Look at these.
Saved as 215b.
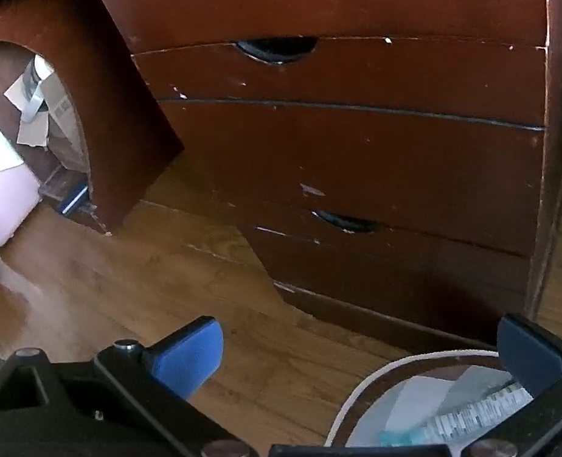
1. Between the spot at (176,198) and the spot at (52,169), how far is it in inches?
18.8 inches
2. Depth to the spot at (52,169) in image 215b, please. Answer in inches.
45.1 inches
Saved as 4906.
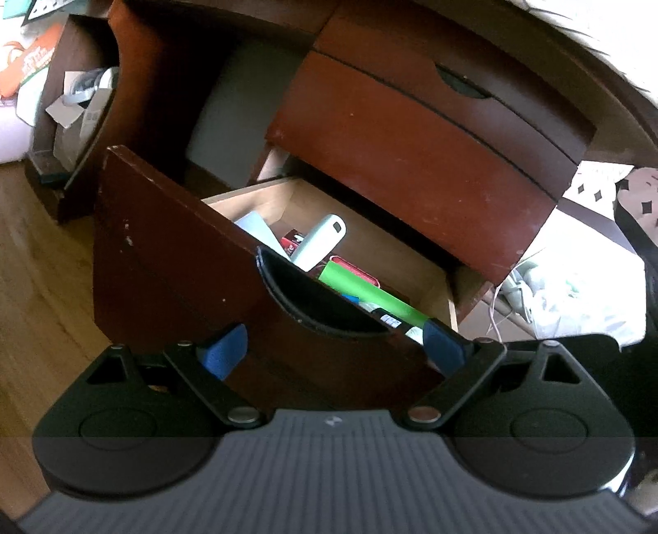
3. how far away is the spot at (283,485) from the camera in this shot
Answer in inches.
1.7 inches
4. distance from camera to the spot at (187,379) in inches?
3.0 inches
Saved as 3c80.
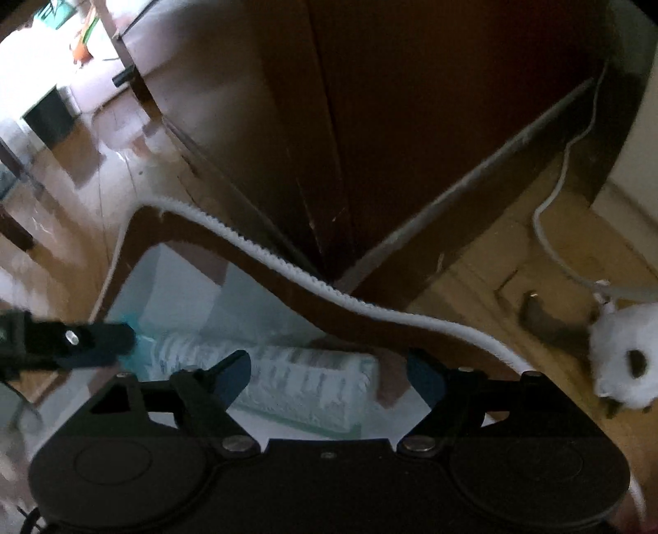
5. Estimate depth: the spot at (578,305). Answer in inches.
7.7 inches
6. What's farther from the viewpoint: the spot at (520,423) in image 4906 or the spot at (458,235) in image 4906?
The spot at (458,235) in image 4906
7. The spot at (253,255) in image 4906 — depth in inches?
6.2 inches
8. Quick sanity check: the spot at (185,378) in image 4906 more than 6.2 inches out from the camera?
No
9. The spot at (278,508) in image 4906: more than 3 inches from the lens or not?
No
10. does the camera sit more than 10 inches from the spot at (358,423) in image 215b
Yes
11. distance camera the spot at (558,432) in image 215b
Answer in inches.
2.2 inches
